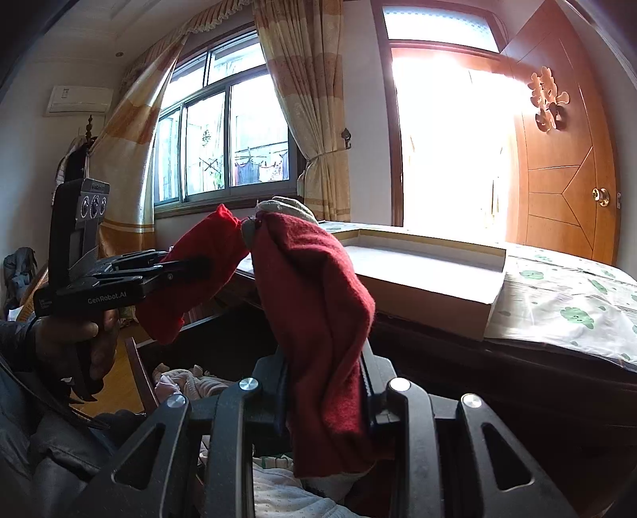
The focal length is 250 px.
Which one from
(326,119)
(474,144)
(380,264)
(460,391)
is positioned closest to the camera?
(460,391)

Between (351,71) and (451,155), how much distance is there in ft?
6.188

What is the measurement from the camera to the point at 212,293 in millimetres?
207

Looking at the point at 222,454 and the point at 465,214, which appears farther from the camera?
the point at 465,214

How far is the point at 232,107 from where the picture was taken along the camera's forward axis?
1497mm

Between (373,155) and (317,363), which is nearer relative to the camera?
(317,363)

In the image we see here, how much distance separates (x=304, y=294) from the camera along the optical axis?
0.101 meters

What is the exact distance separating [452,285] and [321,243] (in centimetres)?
21.9

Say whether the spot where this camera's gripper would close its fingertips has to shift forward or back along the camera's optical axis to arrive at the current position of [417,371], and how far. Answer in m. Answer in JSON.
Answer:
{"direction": "forward", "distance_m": 0.065}

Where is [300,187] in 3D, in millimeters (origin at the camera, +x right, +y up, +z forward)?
(-126, 510, 1346)

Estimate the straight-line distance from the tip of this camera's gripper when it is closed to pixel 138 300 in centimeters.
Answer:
13.7

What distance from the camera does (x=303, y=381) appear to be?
0.284 feet

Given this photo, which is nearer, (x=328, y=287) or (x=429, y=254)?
(x=328, y=287)

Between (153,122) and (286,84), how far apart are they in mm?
1259

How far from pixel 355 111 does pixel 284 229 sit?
4.824ft

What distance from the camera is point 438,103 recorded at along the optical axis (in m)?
2.163

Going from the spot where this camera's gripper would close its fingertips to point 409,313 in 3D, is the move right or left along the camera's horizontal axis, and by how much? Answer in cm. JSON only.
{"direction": "right", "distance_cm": 7.1}

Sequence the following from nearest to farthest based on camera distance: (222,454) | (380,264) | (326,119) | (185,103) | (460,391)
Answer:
(222,454) < (460,391) < (380,264) < (326,119) < (185,103)

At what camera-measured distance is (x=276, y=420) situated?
68mm

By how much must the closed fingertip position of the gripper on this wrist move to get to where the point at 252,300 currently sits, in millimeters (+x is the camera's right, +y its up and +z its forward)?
(-107, -2, 231)

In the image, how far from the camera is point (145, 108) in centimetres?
127.6

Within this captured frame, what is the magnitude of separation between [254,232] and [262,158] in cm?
172.4

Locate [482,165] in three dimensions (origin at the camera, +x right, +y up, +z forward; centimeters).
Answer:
(193.7, 133.4, 226.9)

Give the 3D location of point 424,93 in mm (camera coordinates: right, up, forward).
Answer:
(1243, 2214, 2158)

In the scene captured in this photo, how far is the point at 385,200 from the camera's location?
1.348m

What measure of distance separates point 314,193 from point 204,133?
1.262 m

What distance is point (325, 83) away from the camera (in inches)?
43.94
